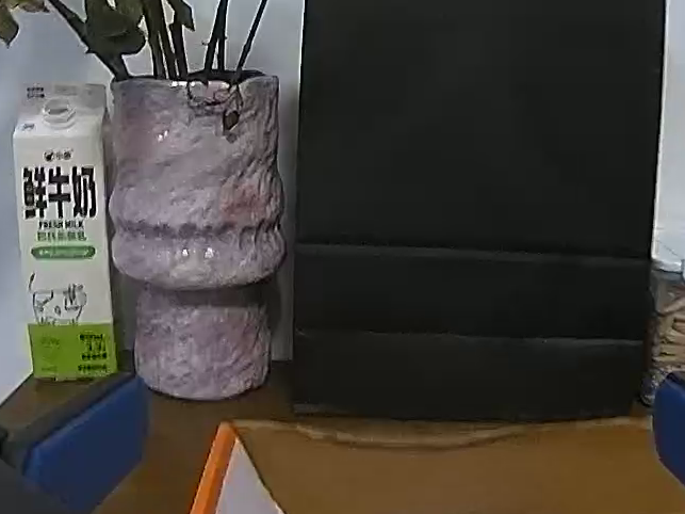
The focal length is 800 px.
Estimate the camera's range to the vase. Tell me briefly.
Around 21.3 in.
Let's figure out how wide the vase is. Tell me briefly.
Around 5.0 in across.
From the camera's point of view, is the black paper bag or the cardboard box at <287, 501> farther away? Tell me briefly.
The black paper bag is further away.
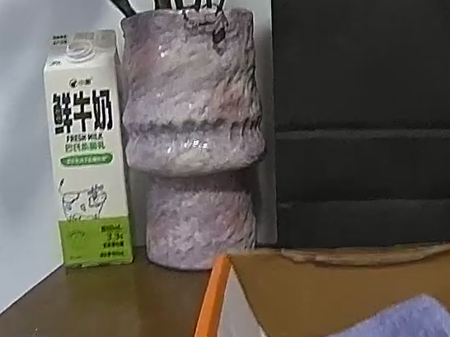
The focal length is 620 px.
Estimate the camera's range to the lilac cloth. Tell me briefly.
Around 13.8 in.
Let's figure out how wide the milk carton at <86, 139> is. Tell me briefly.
Around 2.8 in across.
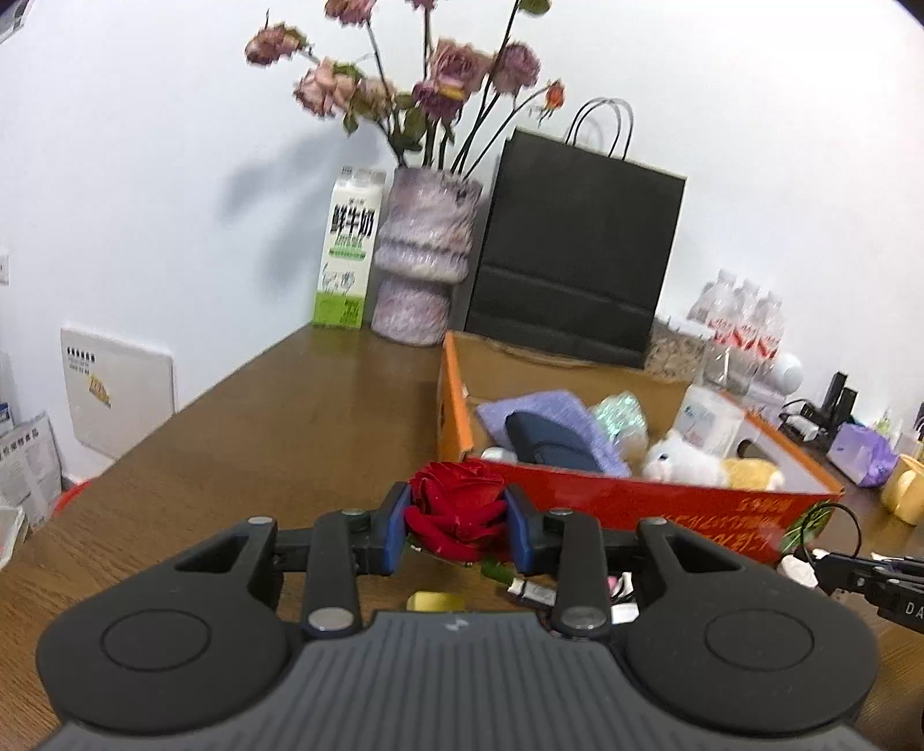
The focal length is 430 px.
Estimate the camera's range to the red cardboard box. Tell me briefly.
Around 16.9 in.
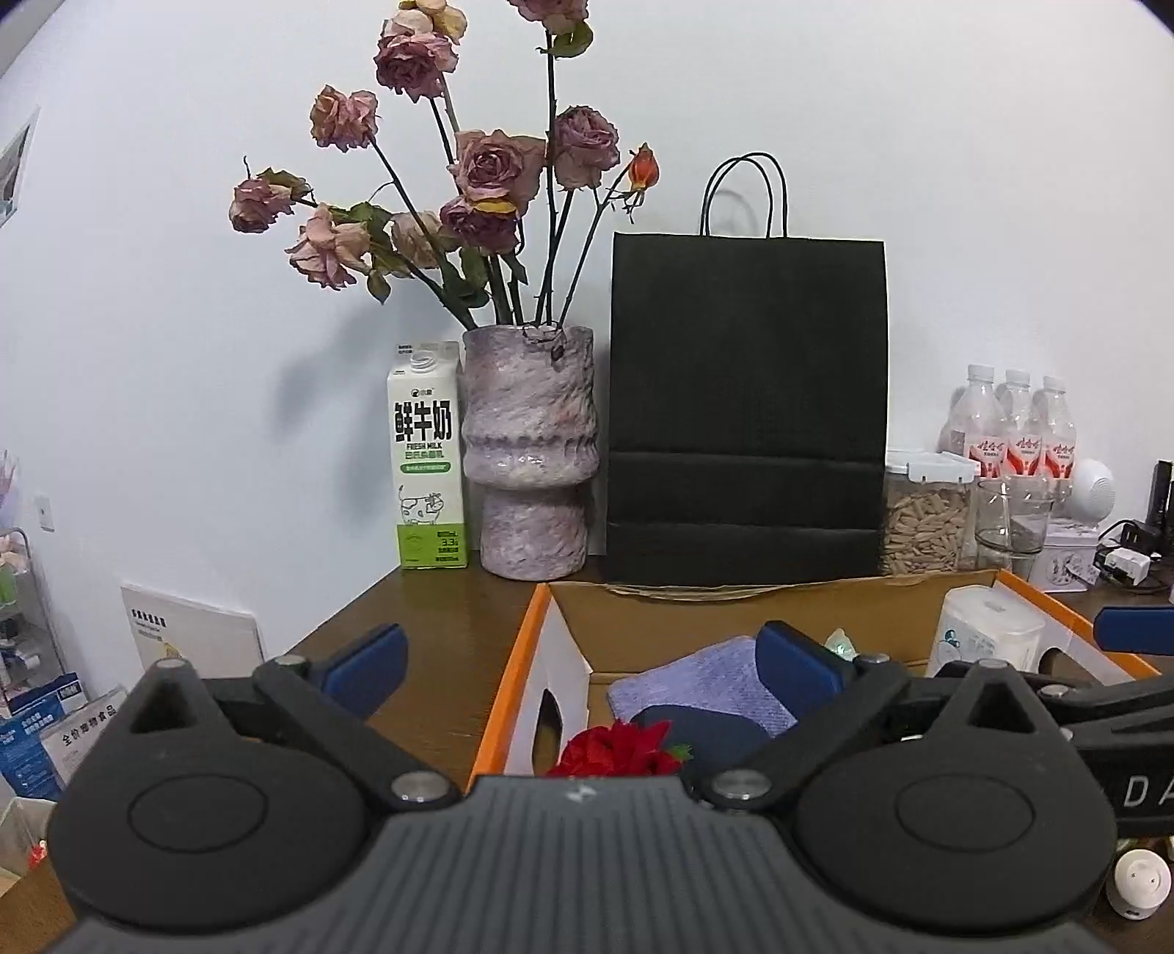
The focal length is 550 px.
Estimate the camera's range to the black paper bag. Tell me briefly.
Around 17.9 in.
